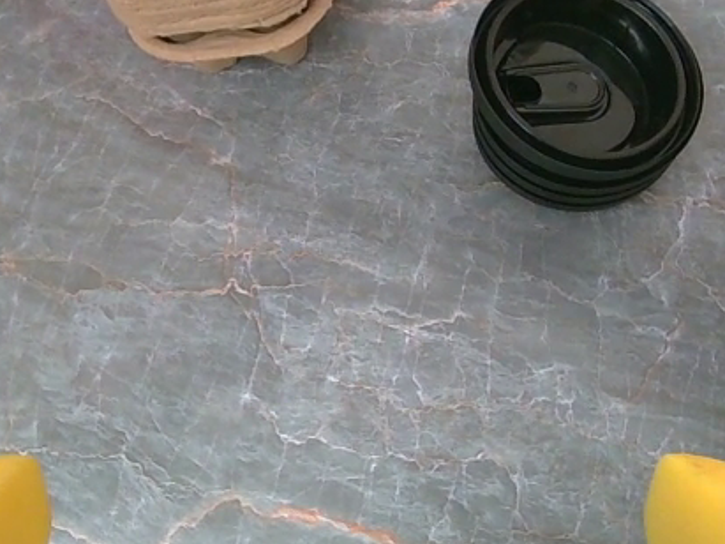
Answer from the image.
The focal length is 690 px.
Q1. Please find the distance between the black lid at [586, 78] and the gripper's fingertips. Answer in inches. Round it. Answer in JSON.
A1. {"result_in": 9}

